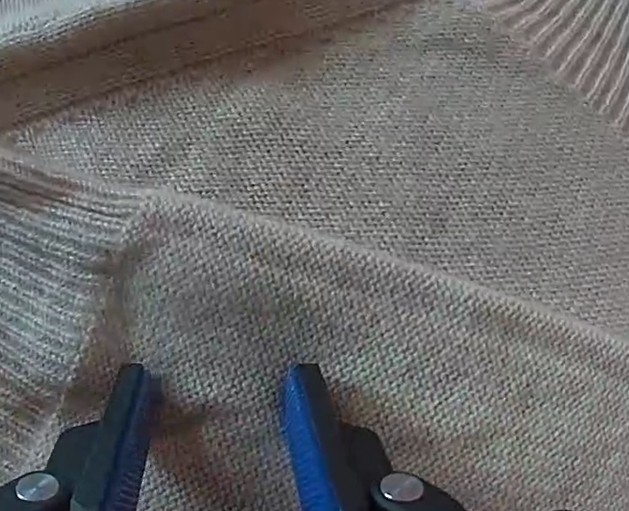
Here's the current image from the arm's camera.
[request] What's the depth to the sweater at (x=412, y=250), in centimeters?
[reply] 13.7 centimeters
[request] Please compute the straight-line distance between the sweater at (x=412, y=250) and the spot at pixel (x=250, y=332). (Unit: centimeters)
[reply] 4.4 centimeters
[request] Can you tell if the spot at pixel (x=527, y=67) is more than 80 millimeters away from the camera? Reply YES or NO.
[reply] YES
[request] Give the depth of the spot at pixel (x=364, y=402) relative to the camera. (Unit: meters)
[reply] 0.122 meters
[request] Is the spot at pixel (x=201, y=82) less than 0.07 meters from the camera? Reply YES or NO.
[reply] NO
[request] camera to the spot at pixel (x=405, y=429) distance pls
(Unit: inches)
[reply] 4.8 inches
